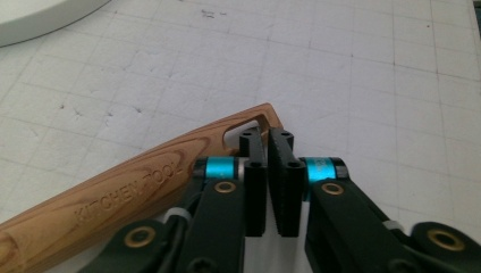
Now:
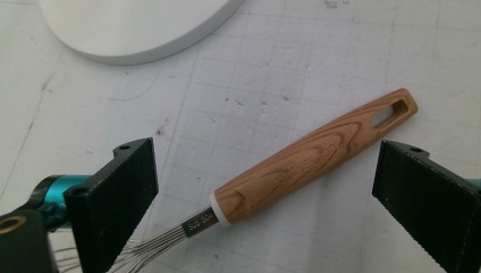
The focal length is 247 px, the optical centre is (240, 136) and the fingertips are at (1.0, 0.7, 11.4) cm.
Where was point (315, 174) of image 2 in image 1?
[142, 206]
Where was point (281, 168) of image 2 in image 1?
[89, 198]
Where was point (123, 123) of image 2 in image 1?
out of view
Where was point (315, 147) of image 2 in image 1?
[144, 168]
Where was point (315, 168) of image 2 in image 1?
[141, 198]
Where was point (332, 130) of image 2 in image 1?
[173, 147]
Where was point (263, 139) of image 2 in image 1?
[98, 160]
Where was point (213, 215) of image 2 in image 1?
out of view
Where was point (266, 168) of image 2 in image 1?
[67, 198]
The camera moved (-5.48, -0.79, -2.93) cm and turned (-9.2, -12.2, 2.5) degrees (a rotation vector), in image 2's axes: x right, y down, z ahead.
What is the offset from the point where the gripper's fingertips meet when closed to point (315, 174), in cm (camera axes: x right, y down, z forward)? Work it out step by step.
Same point in image 1: (142, 206)
Lens distortion: small
Without the rotation = (142, 206) rotated by (9.2, 12.2, -2.5) degrees = (203, 165)
Parallax in x = 203 - 315 = -112 px
Pixels from centre = 203 - 240 = -37 px
Depth = (focal length * move right - pixels from centre * move ahead) / parallax = (247 * (-5.48) - (-37) * (-2.93)) / (-112) = (-1353.56 - 108.41) / (-112) = -1461.97 / (-112) = 13.1 cm
Right of the camera = (x - centre x) * depth / focal length = (315 - 240) * 13.1 / 247 = 4.0 cm
Down from the camera = (y - centre y) * depth / focal length = (174 - 136) * 13.1 / 247 = 2.0 cm
From the fingertips = (right, down, depth) - fingertips = (4.0, 2.0, 13.1) - (1.0, 0.7, 11.4) = (3.0, 1.3, 1.7) cm
Would the fingertips close on that exact spot? maybe
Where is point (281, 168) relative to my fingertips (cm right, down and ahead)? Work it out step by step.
Same point in image 1: (89, 198)
Lens distortion: small
Without the rotation = (89, 198) rotated by (9.2, 12.2, -2.5) degrees = (158, 158)
Parallax in x = 158 - 281 = -123 px
Pixels from centre = 158 - 240 = -82 px
Depth = (focal length * move right - pixels from centre * move ahead) / parallax = (247 * (-5.48) - (-82) * (-2.93)) / (-123) = (-1353.56 - 240.26) / (-123) = -1593.82 / (-123) = 13.0 cm
Right of the camera = (x - centre x) * depth / focal length = (281 - 240) * 13.0 / 247 = 2.2 cm
Down from the camera = (y - centre y) * depth / focal length = (168 - 136) * 13.0 / 247 = 1.7 cm
From the fingertips = (right, down, depth) - fingertips = (2.2, 1.7, 13.0) - (1.0, 0.7, 11.4) = (1.2, 1.0, 1.6) cm
Would the fingertips close on that exact spot? maybe
